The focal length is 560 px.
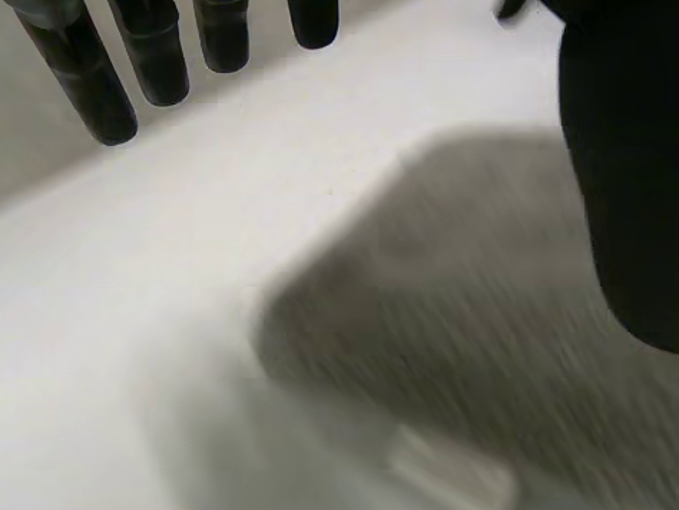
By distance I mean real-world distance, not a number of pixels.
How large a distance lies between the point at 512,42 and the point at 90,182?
394 mm

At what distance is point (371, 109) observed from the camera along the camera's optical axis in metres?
0.457

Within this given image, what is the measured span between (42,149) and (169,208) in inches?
12.02

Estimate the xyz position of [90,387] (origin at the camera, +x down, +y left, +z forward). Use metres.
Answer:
(0.066, 0.123, 0.274)

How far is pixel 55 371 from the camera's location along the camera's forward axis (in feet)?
0.965

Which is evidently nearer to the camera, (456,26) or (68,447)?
(68,447)

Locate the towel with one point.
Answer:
(546, 334)

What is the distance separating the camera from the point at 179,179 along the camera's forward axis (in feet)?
1.488

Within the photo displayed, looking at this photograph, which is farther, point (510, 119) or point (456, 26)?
point (456, 26)

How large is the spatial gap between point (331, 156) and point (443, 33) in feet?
0.766

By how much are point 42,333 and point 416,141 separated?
0.267m

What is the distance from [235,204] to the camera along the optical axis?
390 mm

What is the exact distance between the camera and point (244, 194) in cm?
39.8

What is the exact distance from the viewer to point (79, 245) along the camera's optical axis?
1.341 feet

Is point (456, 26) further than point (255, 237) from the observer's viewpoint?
Yes

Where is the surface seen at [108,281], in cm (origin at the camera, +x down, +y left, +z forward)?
(1.7, 14.7, 35.5)

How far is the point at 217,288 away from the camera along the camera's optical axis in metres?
0.314

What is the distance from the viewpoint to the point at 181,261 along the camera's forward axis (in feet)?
1.147
